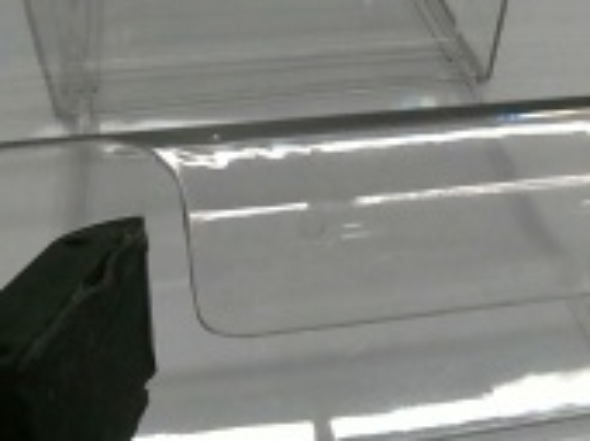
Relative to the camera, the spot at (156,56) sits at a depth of 291 millimetres.
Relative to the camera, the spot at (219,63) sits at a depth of 288 millimetres.
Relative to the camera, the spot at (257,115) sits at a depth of 264 millimetres.
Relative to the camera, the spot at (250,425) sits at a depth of 179 millimetres.
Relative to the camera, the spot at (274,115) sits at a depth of 264 millimetres.
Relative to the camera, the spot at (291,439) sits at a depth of 176 millimetres.
